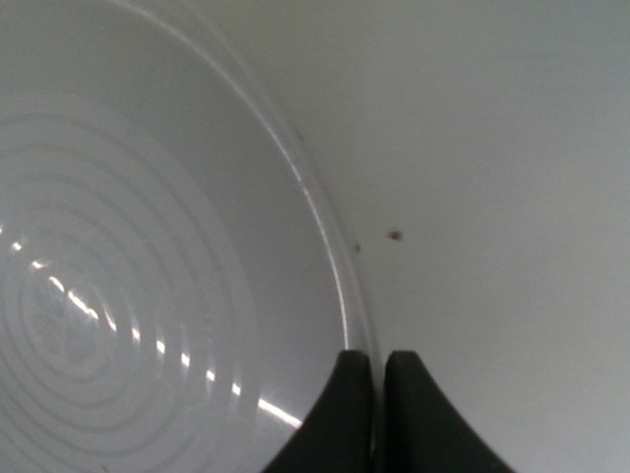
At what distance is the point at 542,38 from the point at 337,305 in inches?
3.43

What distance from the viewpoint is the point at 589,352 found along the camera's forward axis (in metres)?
0.161

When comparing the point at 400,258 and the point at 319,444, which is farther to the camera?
the point at 400,258

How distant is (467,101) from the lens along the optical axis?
6.19 inches

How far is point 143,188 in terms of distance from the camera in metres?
0.153

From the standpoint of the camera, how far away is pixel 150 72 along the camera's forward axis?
0.491 feet

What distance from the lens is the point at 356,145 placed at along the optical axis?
6.62 inches

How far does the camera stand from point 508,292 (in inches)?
6.47

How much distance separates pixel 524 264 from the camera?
0.161 metres

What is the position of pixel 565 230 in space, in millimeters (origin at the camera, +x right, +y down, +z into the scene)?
(67, -2, 156)

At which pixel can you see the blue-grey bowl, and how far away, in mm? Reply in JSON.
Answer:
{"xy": [124, 264], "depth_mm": 157}

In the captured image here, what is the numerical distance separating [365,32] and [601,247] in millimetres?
86

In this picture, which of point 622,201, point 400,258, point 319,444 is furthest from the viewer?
point 400,258

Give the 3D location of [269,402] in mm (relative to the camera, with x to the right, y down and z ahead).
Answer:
(-12, 43, 155)

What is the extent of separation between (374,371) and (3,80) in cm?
12.7

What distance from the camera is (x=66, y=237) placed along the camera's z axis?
159 millimetres

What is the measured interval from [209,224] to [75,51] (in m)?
0.053

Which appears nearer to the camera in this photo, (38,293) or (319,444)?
(319,444)
